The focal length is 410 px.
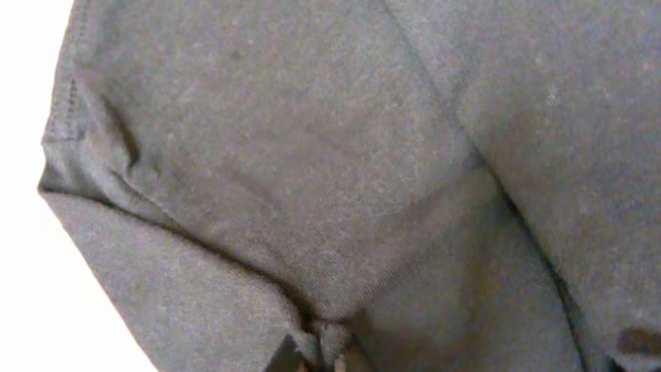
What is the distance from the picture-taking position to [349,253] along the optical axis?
0.126 m

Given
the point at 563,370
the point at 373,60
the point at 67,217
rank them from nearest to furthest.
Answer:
1. the point at 563,370
2. the point at 373,60
3. the point at 67,217

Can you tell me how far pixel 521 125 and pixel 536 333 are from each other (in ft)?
0.191

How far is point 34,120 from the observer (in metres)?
0.165

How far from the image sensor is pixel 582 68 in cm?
11.7

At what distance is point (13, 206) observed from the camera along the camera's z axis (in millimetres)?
165

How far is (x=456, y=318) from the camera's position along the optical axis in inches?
4.54

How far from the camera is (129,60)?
6.03 inches

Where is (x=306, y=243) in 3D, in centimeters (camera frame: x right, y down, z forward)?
(-0.8, 1.8, 13.0)

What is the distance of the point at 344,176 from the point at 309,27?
52 mm

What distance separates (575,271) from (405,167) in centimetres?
5.4

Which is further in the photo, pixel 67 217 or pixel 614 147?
pixel 67 217

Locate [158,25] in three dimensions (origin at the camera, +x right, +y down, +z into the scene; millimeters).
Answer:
(-64, -59, 152)

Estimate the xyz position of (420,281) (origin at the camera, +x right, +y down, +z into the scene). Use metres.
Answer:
(0.026, 0.028, 0.119)

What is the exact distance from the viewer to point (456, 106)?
0.404 feet

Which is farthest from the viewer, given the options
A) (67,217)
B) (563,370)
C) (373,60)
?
(67,217)

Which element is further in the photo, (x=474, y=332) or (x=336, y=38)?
(x=336, y=38)

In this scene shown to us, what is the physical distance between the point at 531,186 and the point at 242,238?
9.0 centimetres

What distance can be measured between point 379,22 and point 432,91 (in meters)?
0.029

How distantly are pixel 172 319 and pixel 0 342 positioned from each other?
8.9 cm

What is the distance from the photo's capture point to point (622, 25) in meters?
0.116

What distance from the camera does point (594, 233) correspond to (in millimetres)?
112

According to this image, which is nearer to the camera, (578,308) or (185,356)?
(578,308)
